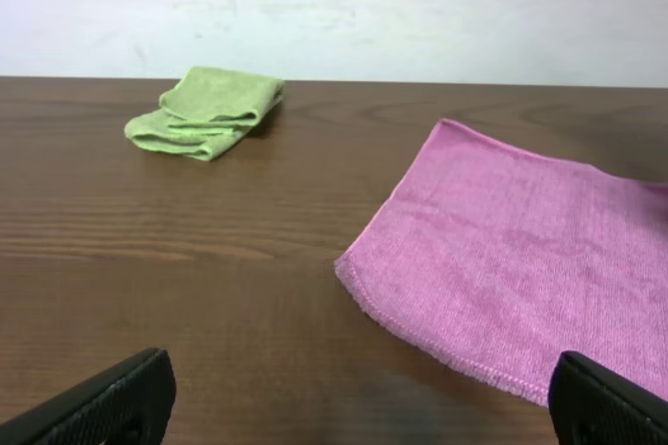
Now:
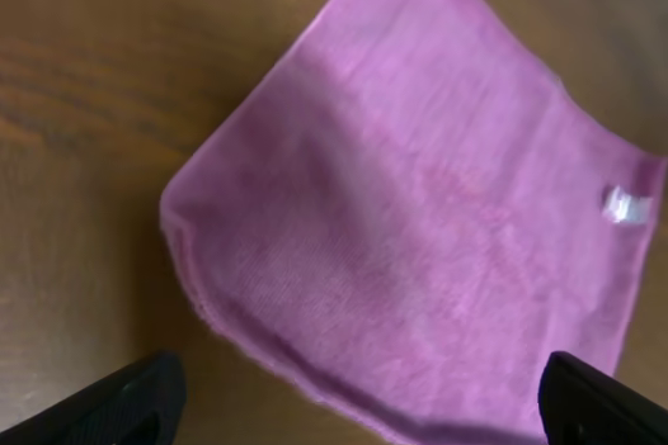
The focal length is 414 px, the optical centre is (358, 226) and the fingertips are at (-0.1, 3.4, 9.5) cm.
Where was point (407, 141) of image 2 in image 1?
[482, 221]
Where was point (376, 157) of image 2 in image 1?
[463, 232]
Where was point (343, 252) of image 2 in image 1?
[456, 285]
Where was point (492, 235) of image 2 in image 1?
[578, 262]
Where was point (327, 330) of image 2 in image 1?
[459, 332]
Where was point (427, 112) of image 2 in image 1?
[491, 204]
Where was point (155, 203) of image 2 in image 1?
[332, 274]
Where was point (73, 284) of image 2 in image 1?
[292, 318]
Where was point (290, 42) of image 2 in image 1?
[389, 193]
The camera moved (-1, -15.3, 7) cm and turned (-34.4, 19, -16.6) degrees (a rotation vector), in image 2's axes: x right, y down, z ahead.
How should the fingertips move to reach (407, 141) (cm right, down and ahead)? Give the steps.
Same point in image 1: (482, 221)
Lens distortion: small
Corrected for the turn = (482, 221) rotated by (34.4, -19, 16.6) degrees = (385, -32)
Shift in y = -32 - 141 = -173 px
Pixels from centre = -32 - 226 = -258 px
Depth = (focal length × move down - pixels from centre × move ahead) / shift = (414 × (-15.3) - (-258) × 7) / (-173) = (-6334.2 - (-1806)) / (-173) = -4528.2 / (-173) = 26.2 cm
Right of the camera = (x - centre x) × depth / focal length = (407 - 358) × 26.2 / 414 = 3.1 cm
Down from the camera = (y - centre y) × depth / focal length = (141 - 226) × 26.2 / 414 = -5.4 cm
Offset = (right, down, depth) - fingertips = (3.1, -5.4, 26.2) - (-0.1, 3.4, 9.5) = (3.2, -8.8, 16.7) cm
Is that point where the fingertips would close? no
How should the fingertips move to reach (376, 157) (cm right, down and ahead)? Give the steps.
Same point in image 1: (463, 232)
Lens distortion: small
Corrected for the turn = (463, 232) rotated by (34.4, -19, 16.6) degrees = (361, -27)
Shift in y = -27 - 157 = -184 px
Pixels from centre = -27 - 226 = -253 px
Depth = (focal length × move down - pixels from centre × move ahead) / shift = (414 × (-15.3) - (-253) × 7) / (-184) = (-6334.2 - (-1771)) / (-184) = -4563.2 / (-184) = 24.8 cm
Right of the camera = (x - centre x) × depth / focal length = (376 - 358) × 24.8 / 414 = 1.1 cm
Down from the camera = (y - centre y) × depth / focal length = (157 - 226) × 24.8 / 414 = -4.1 cm
Offset = (right, down, depth) - fingertips = (1.1, -4.1, 24.8) - (-0.1, 3.4, 9.5) = (1.2, -7.5, 15.3) cm
Is that point where the fingertips would close? no
